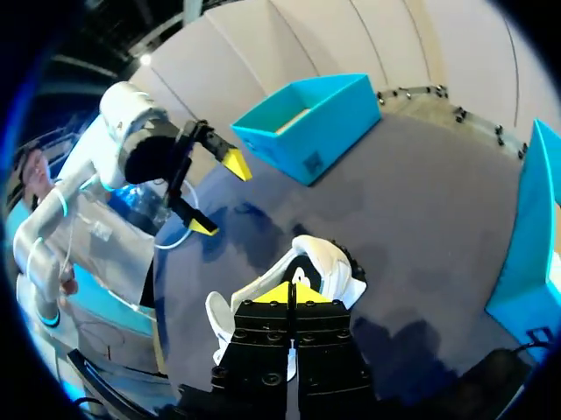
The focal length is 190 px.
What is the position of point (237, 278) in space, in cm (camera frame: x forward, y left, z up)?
(35.7, 11.7, -13.3)

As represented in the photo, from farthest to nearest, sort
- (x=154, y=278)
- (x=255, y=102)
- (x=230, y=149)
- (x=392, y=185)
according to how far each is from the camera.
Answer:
(x=255, y=102) → (x=154, y=278) → (x=392, y=185) → (x=230, y=149)

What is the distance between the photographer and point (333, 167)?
402mm

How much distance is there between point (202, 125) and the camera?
188 millimetres

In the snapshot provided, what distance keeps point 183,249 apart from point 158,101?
5.241ft

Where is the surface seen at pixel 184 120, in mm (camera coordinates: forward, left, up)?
(1365, 1034, 904)

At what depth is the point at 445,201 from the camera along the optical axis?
228 mm

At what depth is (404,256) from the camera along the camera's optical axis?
0.227m

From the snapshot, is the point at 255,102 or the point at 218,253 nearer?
the point at 218,253

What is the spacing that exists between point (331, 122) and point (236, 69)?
1.521 metres

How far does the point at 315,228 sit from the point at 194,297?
349 millimetres

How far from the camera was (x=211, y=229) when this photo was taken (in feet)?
0.773

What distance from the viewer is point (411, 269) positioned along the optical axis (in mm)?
211

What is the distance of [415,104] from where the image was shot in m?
1.526

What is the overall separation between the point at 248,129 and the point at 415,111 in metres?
2.019

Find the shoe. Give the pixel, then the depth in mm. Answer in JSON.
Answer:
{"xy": [331, 268], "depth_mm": 178}

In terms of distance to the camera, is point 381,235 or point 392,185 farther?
point 392,185

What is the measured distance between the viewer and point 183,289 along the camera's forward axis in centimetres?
42.8
